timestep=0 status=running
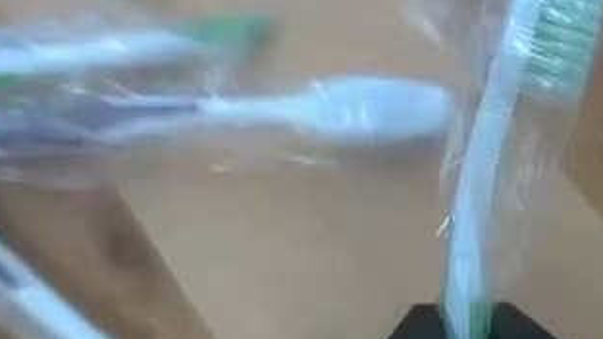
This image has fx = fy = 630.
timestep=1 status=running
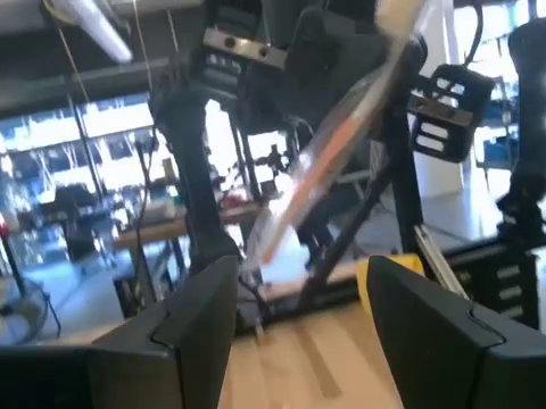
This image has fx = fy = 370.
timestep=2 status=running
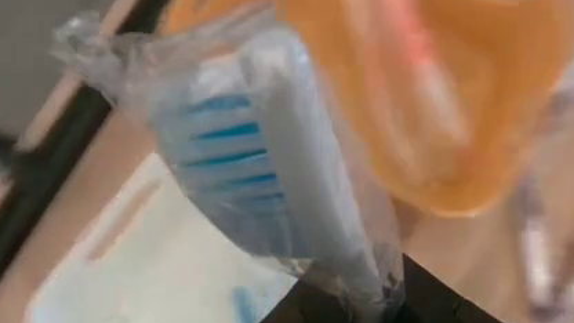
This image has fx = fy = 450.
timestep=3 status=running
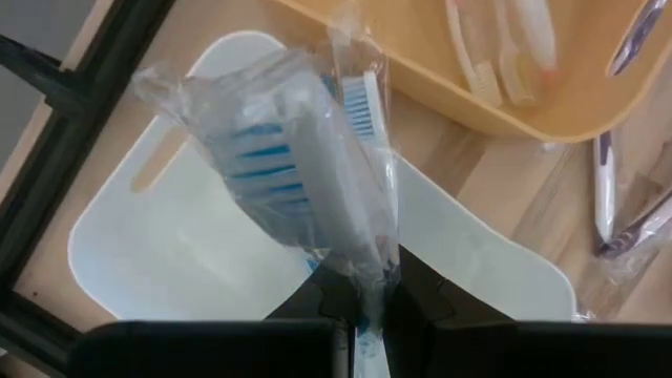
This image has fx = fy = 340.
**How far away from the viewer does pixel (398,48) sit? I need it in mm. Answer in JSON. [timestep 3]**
{"answer_mm": 211}

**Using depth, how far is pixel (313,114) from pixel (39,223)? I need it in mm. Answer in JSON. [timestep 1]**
{"answer_mm": 4397}

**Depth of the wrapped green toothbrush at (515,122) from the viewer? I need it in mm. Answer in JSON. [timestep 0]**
{"answer_mm": 131}

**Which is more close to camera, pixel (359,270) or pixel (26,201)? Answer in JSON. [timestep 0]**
{"answer": "pixel (359,270)"}

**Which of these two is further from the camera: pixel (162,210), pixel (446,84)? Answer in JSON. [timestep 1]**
{"answer": "pixel (162,210)"}

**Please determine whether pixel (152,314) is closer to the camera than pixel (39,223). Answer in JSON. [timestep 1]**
{"answer": true}

